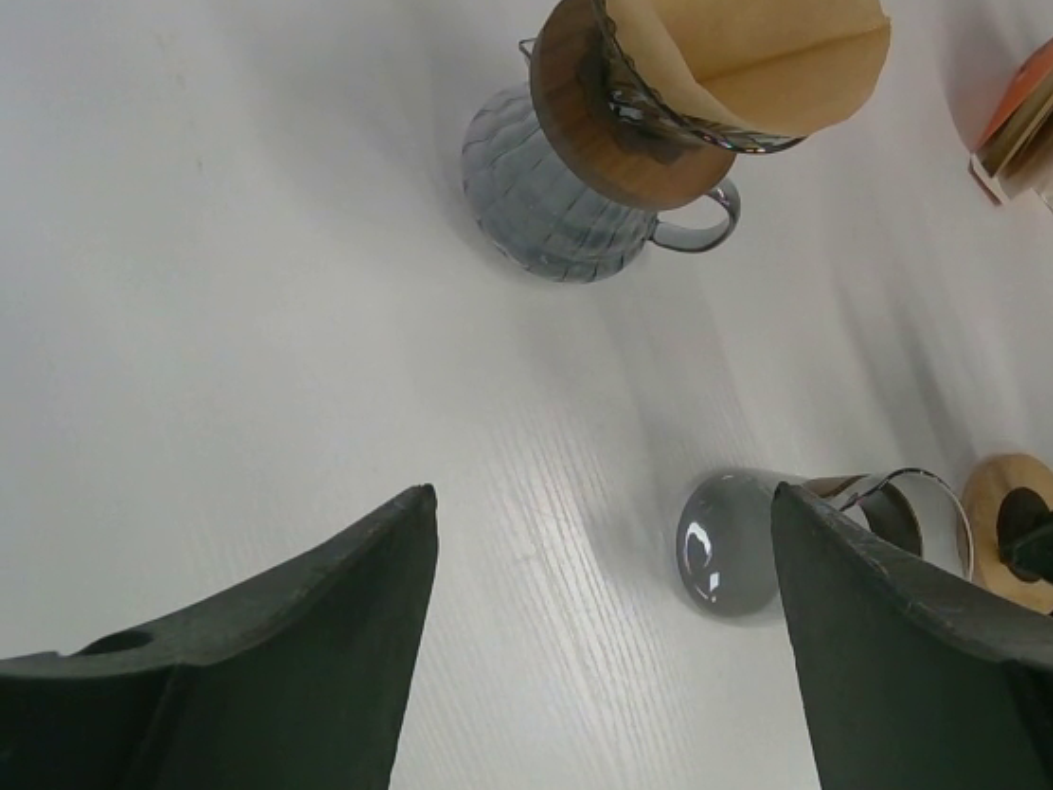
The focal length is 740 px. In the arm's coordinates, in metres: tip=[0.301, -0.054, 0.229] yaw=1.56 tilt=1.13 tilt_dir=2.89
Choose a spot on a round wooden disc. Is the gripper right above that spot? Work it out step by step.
Round wooden disc: pixel (646, 171)
Spot straight below the gripper: (398, 535)
Gap right in the picture ~ 0.075 m
Gap up in the picture ~ 0.148 m
Picture right, in the arm's axes = (cos(yaw), sin(yaw)) = (cos(1.56), sin(1.56)) = (0.011, 1.000)
Picture up, in the arm's axes = (-sin(yaw), cos(yaw)) = (-1.000, 0.011)
Move = gap right * picture right + gap up * picture up = 0.075 * (0.011, 1.000) + 0.148 * (-1.000, 0.011) = (-0.147, 0.077) m
Goal = tip + move = (0.301, -0.054) + (-0.147, 0.077) = (0.154, 0.023) m
Distance to move = sqrt((-0.147)**2 + 0.077**2) = 0.166 m
Lined up (within 0.02 m)? 0.166 >= 0.02, so no
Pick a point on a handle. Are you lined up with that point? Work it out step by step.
Handle: pixel (675, 237)
Spot straight below the gripper: (398, 535)
Gap right in the picture ~ 0.137 m
Gap up in the picture ~ 0.161 m
Picture right, in the arm's axes = (cos(yaw), sin(yaw)) = (cos(1.56), sin(1.56)) = (0.011, 1.000)
Picture up, in the arm's axes = (-sin(yaw), cos(yaw)) = (-1.000, 0.011)
Move = gap right * picture right + gap up * picture up = 0.137 * (0.011, 1.000) + 0.161 * (-1.000, 0.011) = (-0.159, 0.139) m
Goal = tip + move = (0.301, -0.054) + (-0.159, 0.139) = (0.142, 0.085) m
Distance to move = sqrt((-0.159)**2 + 0.139**2) = 0.211 m
Lined up (within 0.02 m)? 0.211 >= 0.02, so no
